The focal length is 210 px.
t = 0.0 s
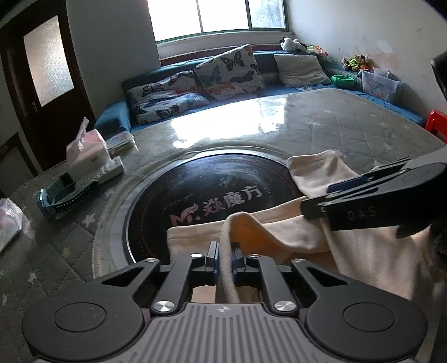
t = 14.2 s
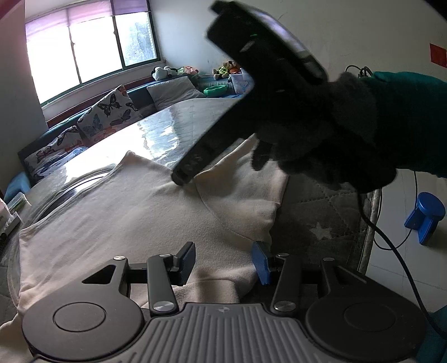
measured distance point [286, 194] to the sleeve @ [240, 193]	2.1 inches
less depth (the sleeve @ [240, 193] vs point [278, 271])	Point [278, 271]
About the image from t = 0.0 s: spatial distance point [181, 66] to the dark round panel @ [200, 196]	73.1 inches
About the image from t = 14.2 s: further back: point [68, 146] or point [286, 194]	Point [68, 146]
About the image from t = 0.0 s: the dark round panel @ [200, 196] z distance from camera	10.4 inches
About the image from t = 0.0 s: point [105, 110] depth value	53.7 inches
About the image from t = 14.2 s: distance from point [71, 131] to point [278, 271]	82.2 inches
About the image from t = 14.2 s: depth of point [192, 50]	93.6 inches
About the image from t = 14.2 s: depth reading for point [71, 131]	57.6 inches
